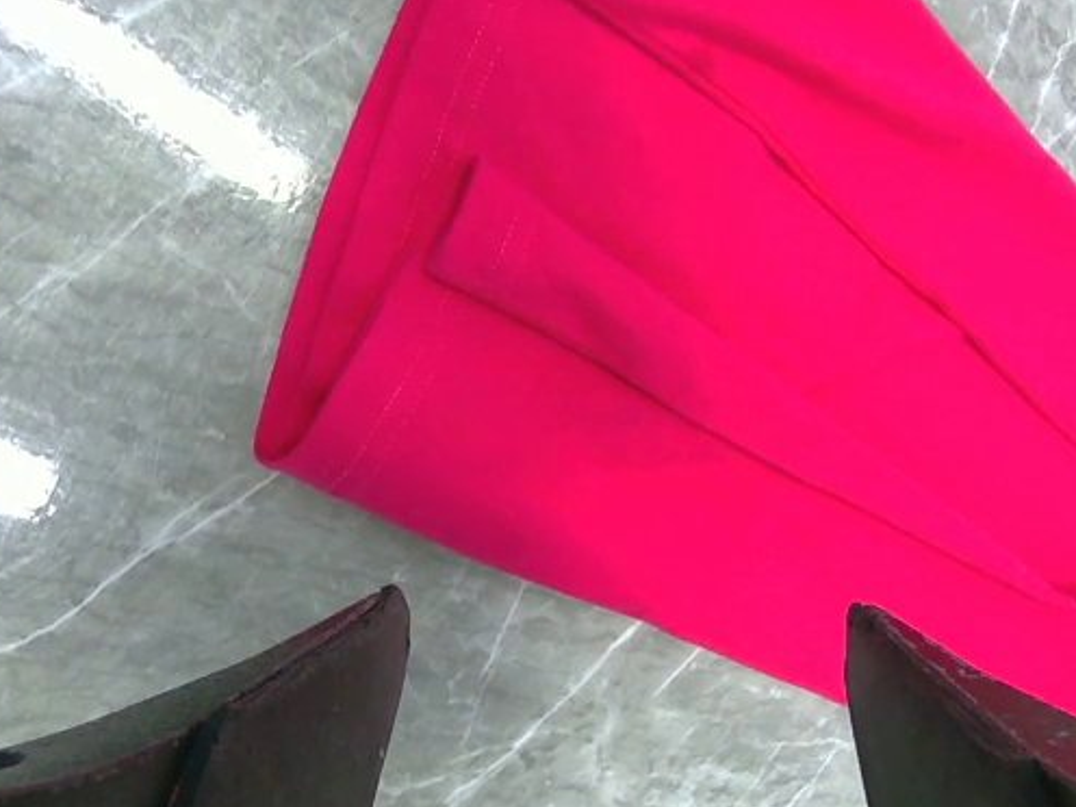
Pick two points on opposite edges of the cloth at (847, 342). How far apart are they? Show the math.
True size ≈ 23.7 cm
Edge pixels: (725, 654), (962, 52)
Size in the image = √((962 − 725)² + (654 − 52)²) = 647 px
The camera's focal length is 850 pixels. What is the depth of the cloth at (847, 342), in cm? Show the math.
Depth = focal length × true size / size in the image = 850 × 23.7 / 647 = 31.1 cm
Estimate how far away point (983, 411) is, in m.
0.374
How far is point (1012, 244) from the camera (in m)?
0.352
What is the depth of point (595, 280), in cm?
26.2
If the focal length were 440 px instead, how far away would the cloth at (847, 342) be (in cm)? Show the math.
Depth = focal length × true size / size in the image = 440 × 23.7 / 647 = 16.1 cm
